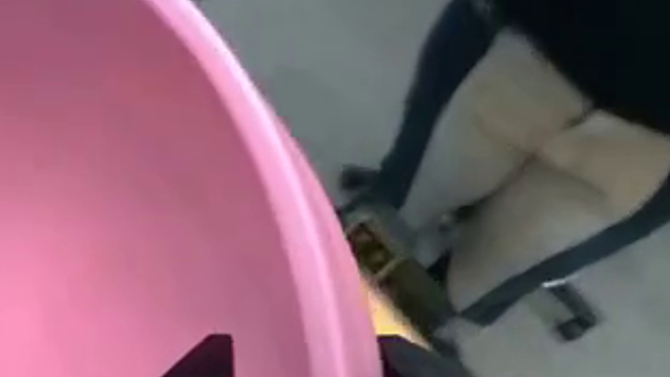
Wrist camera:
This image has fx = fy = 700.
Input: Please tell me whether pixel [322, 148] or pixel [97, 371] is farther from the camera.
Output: Pixel [322, 148] is the farther one.
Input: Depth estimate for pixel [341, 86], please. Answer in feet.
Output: Its depth is about 5.7 ft.
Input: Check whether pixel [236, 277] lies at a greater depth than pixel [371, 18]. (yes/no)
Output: no
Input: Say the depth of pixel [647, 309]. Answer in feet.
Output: I'd say 5.7 ft.
